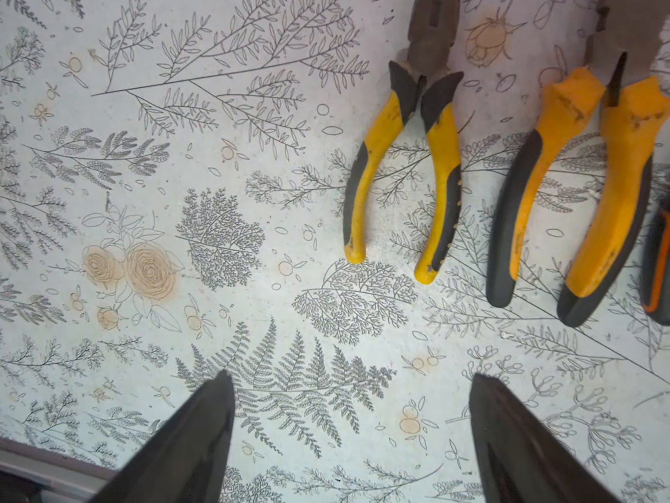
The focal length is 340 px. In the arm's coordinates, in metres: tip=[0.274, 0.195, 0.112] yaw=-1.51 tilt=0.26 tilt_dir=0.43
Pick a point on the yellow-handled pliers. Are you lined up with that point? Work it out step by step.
Yellow-handled pliers: pixel (433, 26)
Spot straight below the gripper: (366, 260)
Error right in the picture ≈ 0.029 m
Error up in the picture ≈ 0.111 m
Picture right, in the arm's axes = (cos(yaw), sin(yaw)) = (cos(-1.51), sin(-1.51)) = (0.061, -0.998)
Picture up, in the arm's axes = (-sin(yaw), cos(yaw)) = (0.998, 0.061)
Move = error right × picture right + error up × picture up = 0.029 × (0.061, -0.998) + 0.111 × (0.998, 0.061) = (0.113, -0.022) m
Goal = tip + move = (0.274, 0.195) + (0.113, -0.022) = (0.387, 0.173) m
Length of the move = √(0.113² + (-0.022)²) = 0.115 m
Lined up (within 0.02 m)? 0.115 ≥ 0.02, so no
